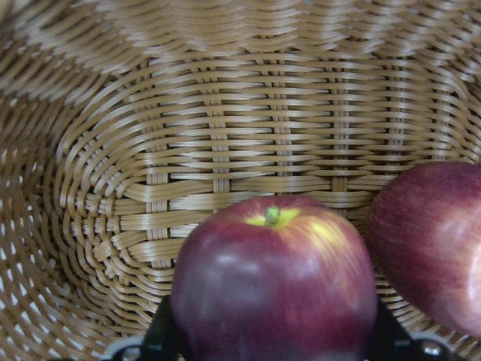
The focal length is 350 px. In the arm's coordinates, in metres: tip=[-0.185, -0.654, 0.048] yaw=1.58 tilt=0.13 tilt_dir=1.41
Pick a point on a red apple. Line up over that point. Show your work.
Red apple: at (274, 283)
Going straight down, the gripper lands at: (254, 273)
Error right in the picture ≈ -0.006 m, ignoring height (the point only appears right of the landing spot because of the viewpoint)
Error up in the picture ≈ 0.029 m, ignoring height (the point only appears below the landing spot because of the viewpoint)
Picture right, in the arm's axes = (cos(yaw), sin(yaw)) = (cos(1.58), sin(1.58)) = (-0.009, 1.000)
Picture up, in the arm's axes = (-sin(yaw), cos(yaw)) = (-1.000, -0.009)
Move = error right × picture right + error up × picture up = -0.006 × (-0.009, 1.000) + 0.029 × (-1.000, -0.009) = (-0.029, -0.006) m
Target = tip + move = (-0.185, -0.654) + (-0.029, -0.006) = (-0.214, -0.660) m
Distance to move = √((-0.029)² + (-0.006)²) = 0.030 m
Lined up already (within 0.02 m)? 0.030 ≥ 0.02, so no
